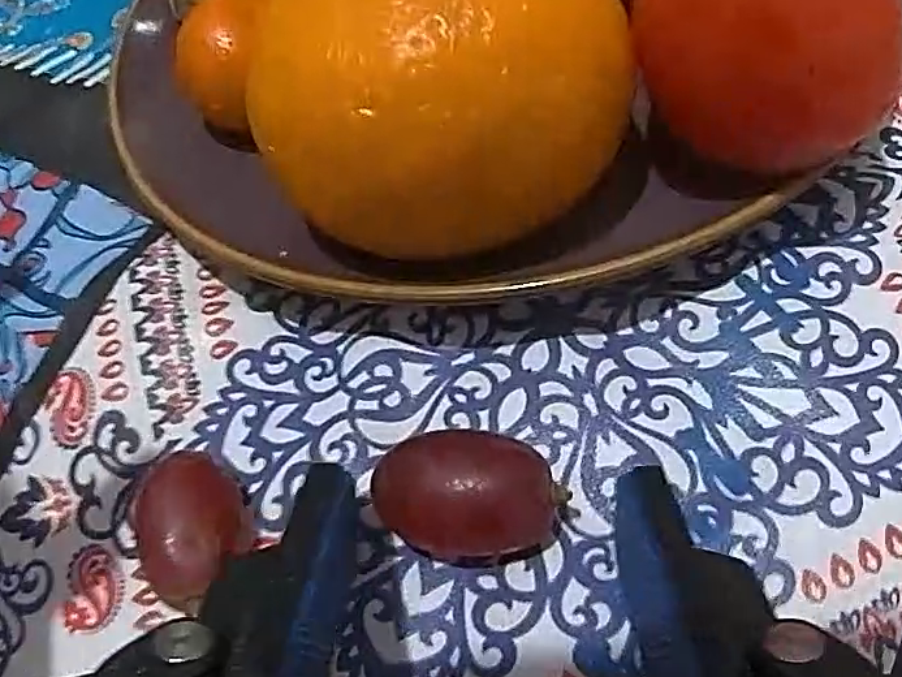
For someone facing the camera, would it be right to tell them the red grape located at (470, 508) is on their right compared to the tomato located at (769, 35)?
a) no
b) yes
b) yes
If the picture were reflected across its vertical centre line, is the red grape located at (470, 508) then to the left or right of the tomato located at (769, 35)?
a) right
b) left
a) right
